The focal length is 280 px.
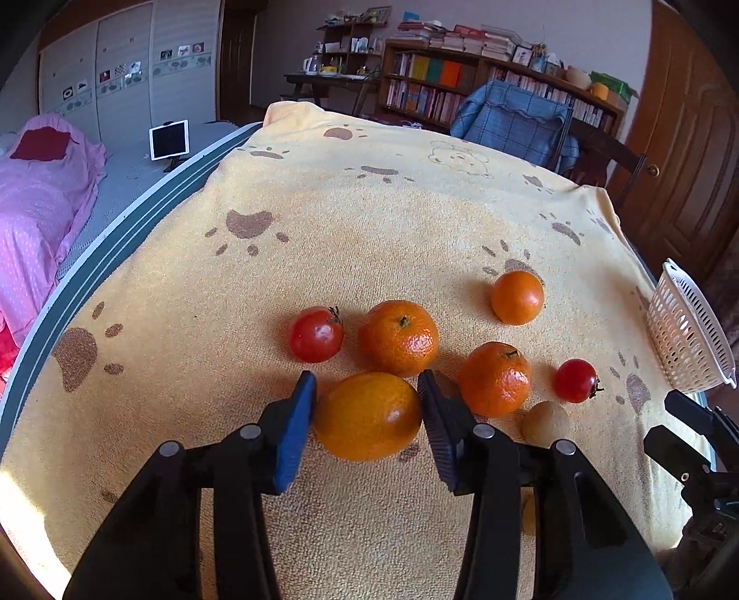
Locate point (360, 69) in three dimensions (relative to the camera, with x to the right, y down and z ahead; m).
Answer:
(-0.063, -2.107, 1.892)

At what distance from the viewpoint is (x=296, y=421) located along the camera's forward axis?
0.089 m

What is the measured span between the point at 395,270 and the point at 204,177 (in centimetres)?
26.8

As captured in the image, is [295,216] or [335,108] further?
[335,108]

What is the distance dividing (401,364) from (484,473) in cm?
7.1

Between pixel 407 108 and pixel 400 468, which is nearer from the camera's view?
pixel 400 468

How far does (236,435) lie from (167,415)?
73mm

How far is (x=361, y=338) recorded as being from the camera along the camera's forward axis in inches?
5.35

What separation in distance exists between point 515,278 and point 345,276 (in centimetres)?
11.4

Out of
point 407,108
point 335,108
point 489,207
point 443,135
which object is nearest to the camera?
point 489,207

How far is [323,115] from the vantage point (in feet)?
1.304

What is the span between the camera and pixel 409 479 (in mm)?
112

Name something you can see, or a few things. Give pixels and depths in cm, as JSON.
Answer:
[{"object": "yellow paw-print cloth", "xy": [370, 222], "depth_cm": 22.7}, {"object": "brown kiwi", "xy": [546, 423], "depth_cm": 11.5}, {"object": "blue-draped chair", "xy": [513, 120], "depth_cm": 100.4}, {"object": "large smooth orange", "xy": [367, 418], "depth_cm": 9.7}, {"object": "small tomato", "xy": [575, 381], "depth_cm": 13.7}]

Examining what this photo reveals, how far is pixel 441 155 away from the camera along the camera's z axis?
361 millimetres

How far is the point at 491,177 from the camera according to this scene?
1.155ft

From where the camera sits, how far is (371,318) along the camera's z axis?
135mm

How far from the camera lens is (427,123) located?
1525mm

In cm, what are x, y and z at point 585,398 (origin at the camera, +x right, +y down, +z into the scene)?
(13.7, 5.9, 13.2)
